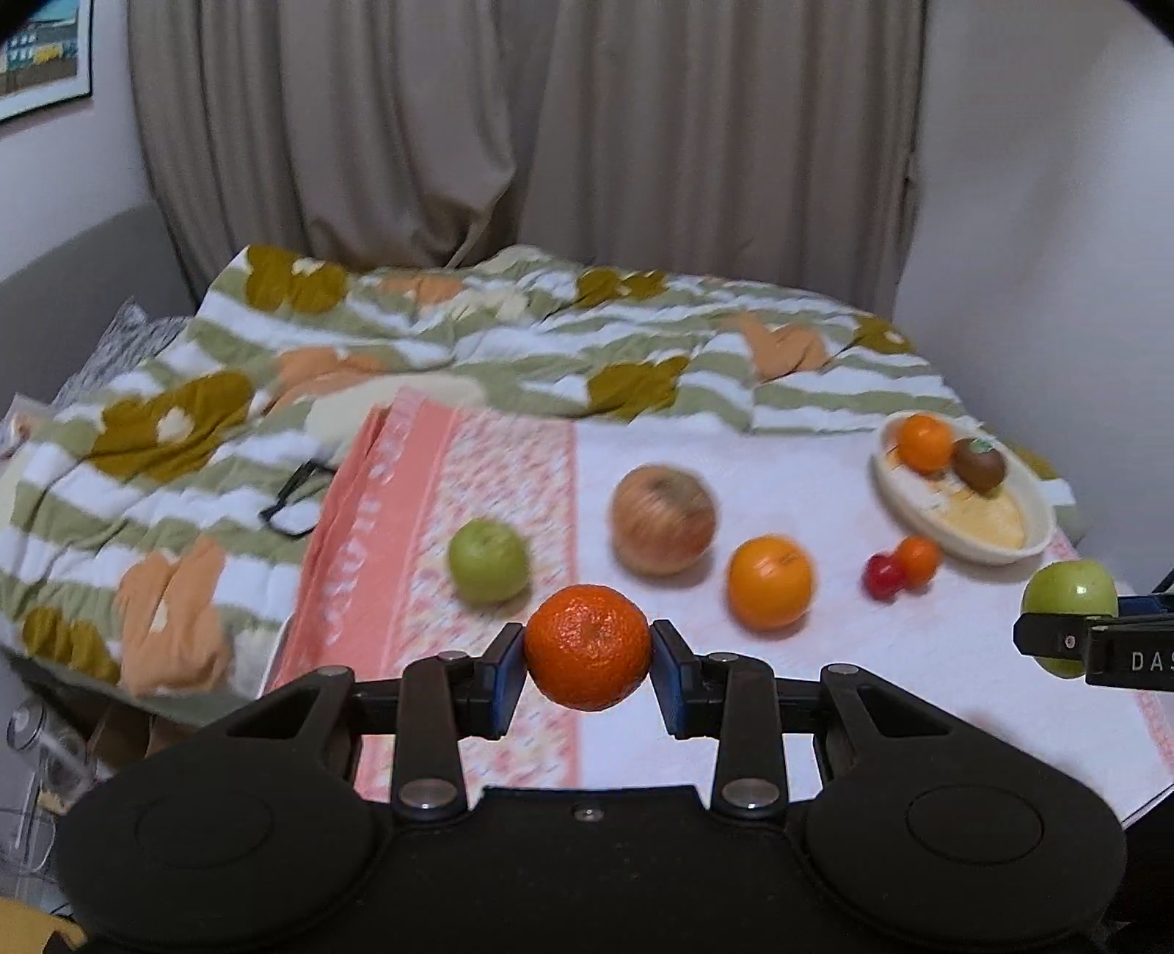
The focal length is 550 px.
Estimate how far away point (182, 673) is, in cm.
50.6
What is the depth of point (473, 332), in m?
0.970
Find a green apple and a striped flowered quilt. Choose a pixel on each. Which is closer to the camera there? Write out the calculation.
Green apple: at (486, 551), depth ≈ 31.8 cm
Striped flowered quilt: at (144, 574), depth ≈ 56.3 cm
Depths: 31.8 < 56.3
Closer: green apple
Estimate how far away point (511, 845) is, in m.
0.054
